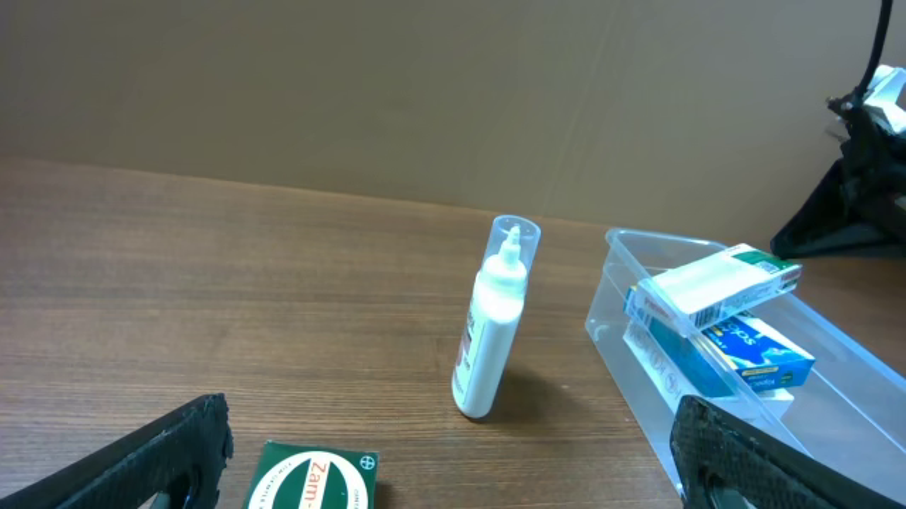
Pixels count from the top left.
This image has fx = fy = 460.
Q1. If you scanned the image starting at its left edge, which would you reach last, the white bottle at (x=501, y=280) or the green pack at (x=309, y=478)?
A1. the white bottle

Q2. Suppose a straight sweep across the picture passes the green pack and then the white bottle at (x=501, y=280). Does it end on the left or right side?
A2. right

